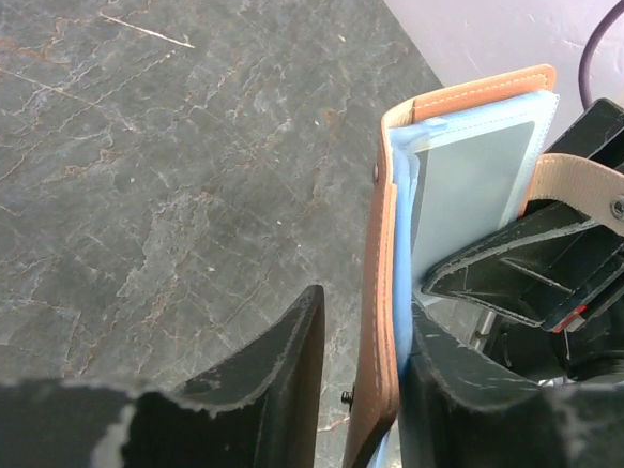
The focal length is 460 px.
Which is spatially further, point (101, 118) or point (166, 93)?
point (166, 93)

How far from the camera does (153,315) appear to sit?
0.935 feet

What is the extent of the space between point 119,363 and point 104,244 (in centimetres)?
6.9

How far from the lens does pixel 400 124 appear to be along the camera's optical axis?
0.14 m

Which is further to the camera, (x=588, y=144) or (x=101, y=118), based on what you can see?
(x=101, y=118)

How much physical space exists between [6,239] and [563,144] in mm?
282

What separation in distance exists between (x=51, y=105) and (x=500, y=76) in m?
0.27

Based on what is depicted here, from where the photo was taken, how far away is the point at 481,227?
18.0cm

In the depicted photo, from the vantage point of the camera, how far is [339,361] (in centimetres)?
35.1

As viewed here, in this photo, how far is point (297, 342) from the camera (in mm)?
97

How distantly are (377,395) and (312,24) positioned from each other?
0.48m

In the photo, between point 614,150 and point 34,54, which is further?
point 34,54

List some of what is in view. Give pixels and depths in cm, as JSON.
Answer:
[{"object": "brown cover", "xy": [385, 247], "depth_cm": 10.2}, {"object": "pale blue-grey credit card", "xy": [470, 178], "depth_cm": 15.6}]

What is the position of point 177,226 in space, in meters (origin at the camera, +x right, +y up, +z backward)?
(-0.087, 0.005, -0.315)

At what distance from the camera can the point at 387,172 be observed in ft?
0.38

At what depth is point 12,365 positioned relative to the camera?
23.7cm

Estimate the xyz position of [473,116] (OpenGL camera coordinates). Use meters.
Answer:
(0.050, 0.036, -0.138)

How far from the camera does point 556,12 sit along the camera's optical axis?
0.55 meters
